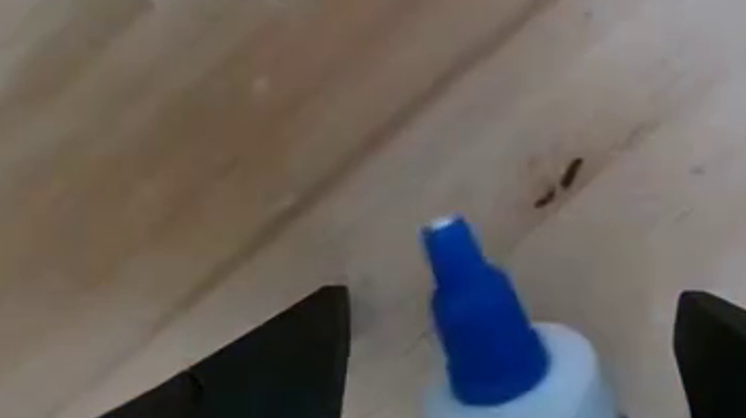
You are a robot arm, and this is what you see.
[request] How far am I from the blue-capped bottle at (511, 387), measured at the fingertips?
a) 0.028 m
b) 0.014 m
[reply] b
